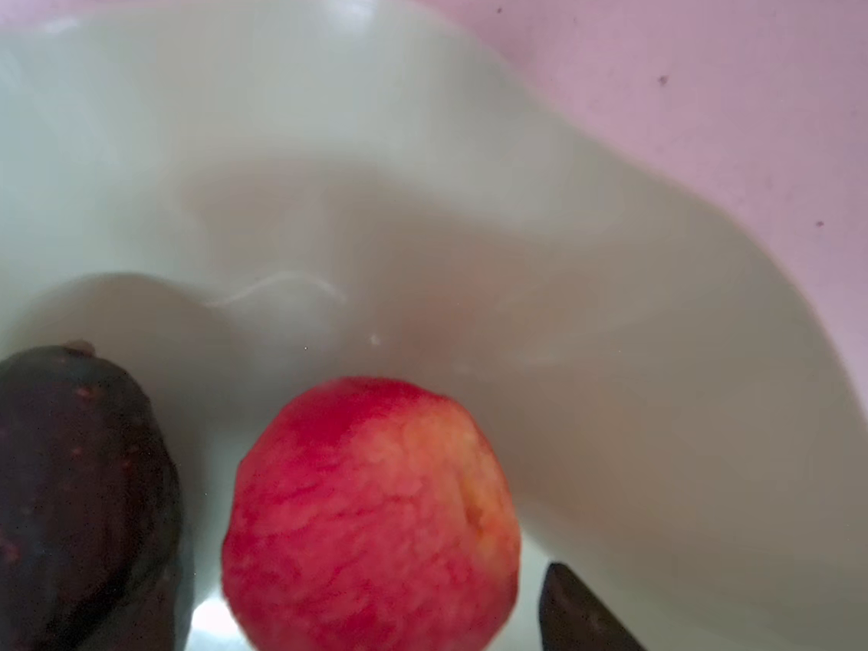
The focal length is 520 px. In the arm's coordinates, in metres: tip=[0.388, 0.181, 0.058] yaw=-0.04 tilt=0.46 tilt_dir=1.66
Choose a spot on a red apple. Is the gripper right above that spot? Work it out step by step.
Red apple: pixel (370, 542)
Where the gripper would land: (357, 590)
Error right in the image ≈ 0.002 m
Error up in the image ≈ 0.015 m
Image right, in the arm's axes = (cos(yaw), sin(yaw)) = (cos(-0.04), sin(-0.04)) = (0.999, -0.040)
Image up, in the arm's axes = (-sin(yaw), cos(yaw)) = (0.040, 0.999)
Move = error right · image right + error up · image up = 0.002 · (0.999, -0.040) + 0.015 · (0.040, 0.999) = (0.003, 0.015) m
Target = tip + move = (0.388, 0.181) + (0.003, 0.015) = (0.391, 0.196) m
Distance to move = √(0.003² + 0.015²) = 0.015 m
Lined up (within 0.02 m)? 0.015 < 0.02, so yes
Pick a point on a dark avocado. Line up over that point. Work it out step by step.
Dark avocado: pixel (15, 527)
Where the gripper would land: (357, 590)
Error right in the image ≈ -0.055 m
Error up in the image ≈ 0.016 m
Image right, in the arm's axes = (cos(yaw), sin(yaw)) = (cos(-0.04), sin(-0.04)) = (0.999, -0.040)
Image up, in the arm's axes = (-sin(yaw), cos(yaw)) = (0.040, 0.999)
Move = error right · image right + error up · image up = -0.055 · (0.999, -0.040) + 0.016 · (0.040, 0.999) = (-0.054, 0.018) m
Target = tip + move = (0.388, 0.181) + (-0.054, 0.018) = (0.334, 0.199) m
Distance to move = √((-0.054)² + 0.018²) = 0.057 m
Lined up already (within 0.02 m)? 0.057 ≥ 0.02, so no
